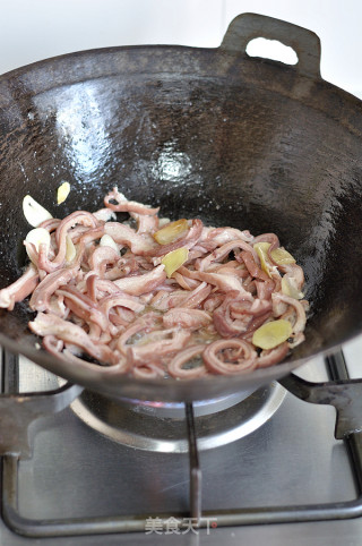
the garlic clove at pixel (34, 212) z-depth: 89.1 centimeters
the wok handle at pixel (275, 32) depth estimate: 87.5 centimeters
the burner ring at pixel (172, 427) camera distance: 80.4 centimeters
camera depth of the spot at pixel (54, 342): 80.3 centimeters
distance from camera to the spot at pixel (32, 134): 89.1 centimeters
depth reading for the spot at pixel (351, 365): 87.2 centimeters
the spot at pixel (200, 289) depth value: 86.1 centimeters
